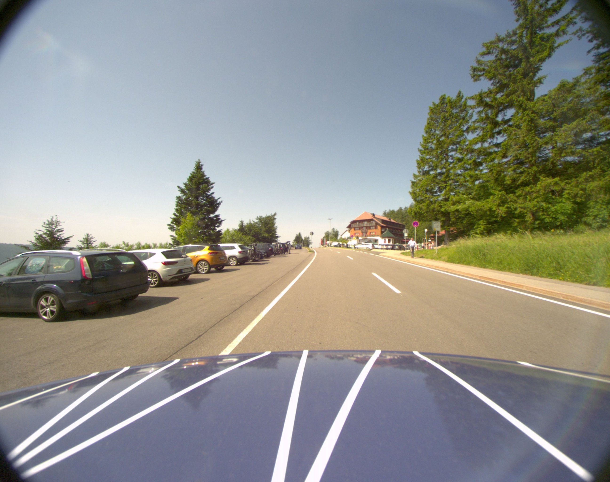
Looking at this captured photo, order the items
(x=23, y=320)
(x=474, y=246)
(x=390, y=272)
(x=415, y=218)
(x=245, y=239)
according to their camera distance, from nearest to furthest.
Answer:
1. (x=23, y=320)
2. (x=390, y=272)
3. (x=474, y=246)
4. (x=415, y=218)
5. (x=245, y=239)

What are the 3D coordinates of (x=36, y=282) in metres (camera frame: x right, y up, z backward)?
(-5.76, -0.83, -4.58)

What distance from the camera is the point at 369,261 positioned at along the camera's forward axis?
54.6 ft

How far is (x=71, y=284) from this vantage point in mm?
4417

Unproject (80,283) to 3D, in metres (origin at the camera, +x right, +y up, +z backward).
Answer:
(-4.73, -0.84, -4.48)

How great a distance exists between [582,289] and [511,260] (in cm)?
351

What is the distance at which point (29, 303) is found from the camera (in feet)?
14.6

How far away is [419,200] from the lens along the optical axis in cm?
2552

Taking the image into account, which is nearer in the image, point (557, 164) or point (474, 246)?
point (474, 246)

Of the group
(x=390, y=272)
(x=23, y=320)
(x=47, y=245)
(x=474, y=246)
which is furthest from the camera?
(x=47, y=245)

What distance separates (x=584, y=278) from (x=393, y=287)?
6.18 metres

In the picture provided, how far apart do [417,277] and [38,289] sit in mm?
11642

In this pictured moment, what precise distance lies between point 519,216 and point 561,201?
18.8ft

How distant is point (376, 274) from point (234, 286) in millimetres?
6558

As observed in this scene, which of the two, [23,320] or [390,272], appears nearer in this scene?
[23,320]

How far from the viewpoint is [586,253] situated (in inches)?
301

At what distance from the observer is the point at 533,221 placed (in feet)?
54.4

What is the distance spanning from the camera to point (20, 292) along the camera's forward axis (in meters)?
4.53

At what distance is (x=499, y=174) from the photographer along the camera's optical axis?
17786mm

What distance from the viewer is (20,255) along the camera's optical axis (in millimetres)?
17441

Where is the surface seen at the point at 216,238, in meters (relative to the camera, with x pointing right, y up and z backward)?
(-10.52, 0.59, -25.18)

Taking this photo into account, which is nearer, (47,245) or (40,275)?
(40,275)

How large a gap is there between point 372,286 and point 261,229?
155 feet
